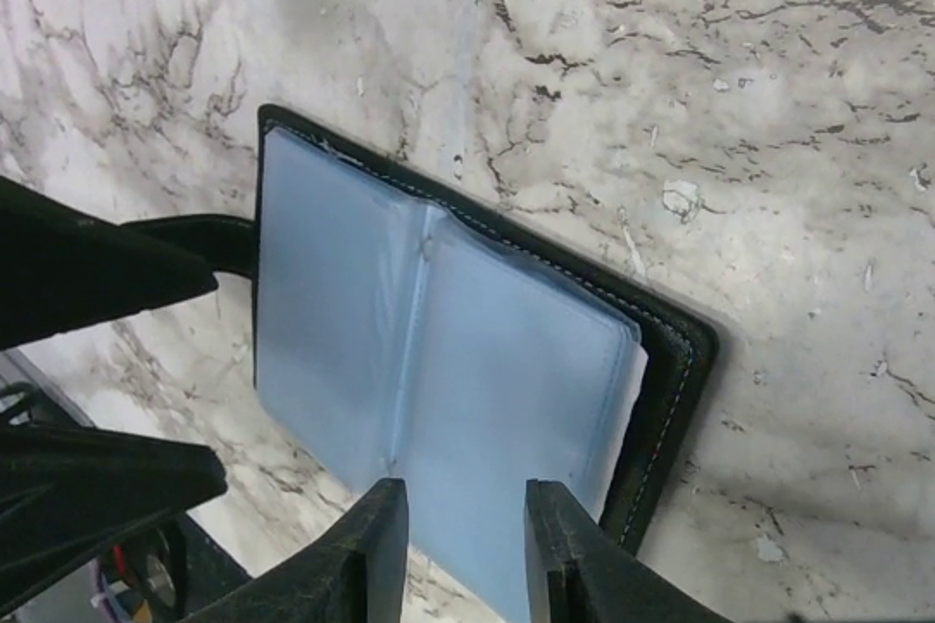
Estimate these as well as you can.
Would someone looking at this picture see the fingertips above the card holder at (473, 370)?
no

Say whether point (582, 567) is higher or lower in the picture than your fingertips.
lower

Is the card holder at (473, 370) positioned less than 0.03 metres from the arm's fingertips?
no

